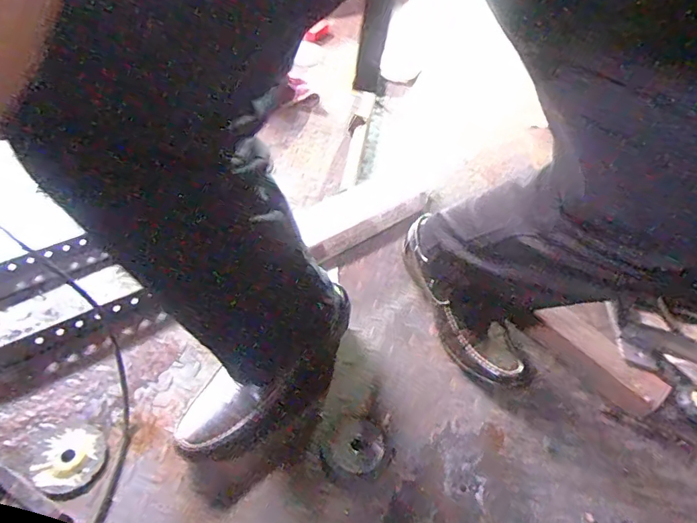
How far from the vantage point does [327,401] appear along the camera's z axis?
662mm

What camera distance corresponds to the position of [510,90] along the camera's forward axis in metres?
1.290

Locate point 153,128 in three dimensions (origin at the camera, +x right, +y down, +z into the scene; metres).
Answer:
(-0.146, -0.099, 0.360)

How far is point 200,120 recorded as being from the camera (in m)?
0.384

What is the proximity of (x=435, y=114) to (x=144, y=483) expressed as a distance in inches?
42.76

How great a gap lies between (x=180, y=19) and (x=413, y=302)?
566 mm

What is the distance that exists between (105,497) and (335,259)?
484mm

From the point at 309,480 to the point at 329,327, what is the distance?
7.38 inches

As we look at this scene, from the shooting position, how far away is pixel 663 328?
0.724 meters

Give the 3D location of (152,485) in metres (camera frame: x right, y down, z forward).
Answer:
(-0.232, 0.265, 0.571)

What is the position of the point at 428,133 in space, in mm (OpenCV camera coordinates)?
(211, -340, 1290)

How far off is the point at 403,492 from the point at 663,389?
1.279ft

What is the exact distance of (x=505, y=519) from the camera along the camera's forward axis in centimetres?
57.8

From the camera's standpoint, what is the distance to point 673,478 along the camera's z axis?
64.1 cm

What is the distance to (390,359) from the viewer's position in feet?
2.370

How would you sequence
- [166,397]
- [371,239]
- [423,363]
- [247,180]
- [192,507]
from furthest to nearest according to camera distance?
1. [371,239]
2. [423,363]
3. [166,397]
4. [192,507]
5. [247,180]

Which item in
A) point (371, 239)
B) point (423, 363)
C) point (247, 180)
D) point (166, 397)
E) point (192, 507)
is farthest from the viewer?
point (371, 239)

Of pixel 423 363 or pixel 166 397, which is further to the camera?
pixel 423 363

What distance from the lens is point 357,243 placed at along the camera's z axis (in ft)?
2.911

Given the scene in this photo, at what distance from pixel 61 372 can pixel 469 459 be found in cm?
55.6

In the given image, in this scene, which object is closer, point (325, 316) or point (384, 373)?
point (325, 316)

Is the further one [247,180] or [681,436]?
[681,436]

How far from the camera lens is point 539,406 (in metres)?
0.695
